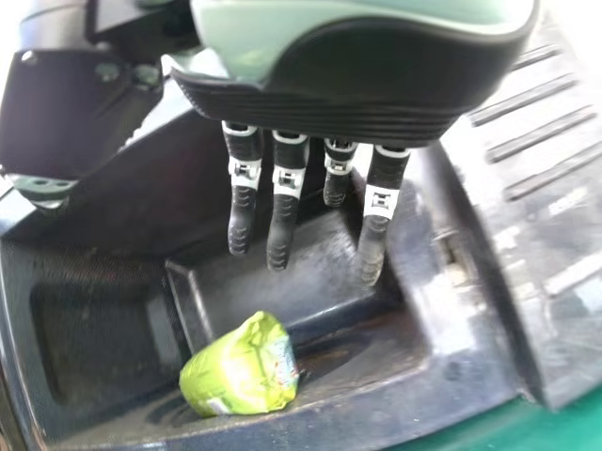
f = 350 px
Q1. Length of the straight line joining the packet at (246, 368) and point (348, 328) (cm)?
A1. 27.6

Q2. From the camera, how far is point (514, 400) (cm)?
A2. 13.8

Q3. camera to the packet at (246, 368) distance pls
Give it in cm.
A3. 17.3

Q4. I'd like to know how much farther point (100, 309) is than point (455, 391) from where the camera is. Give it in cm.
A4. 18.2

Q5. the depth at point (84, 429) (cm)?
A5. 22.6

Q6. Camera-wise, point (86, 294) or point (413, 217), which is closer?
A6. point (413, 217)

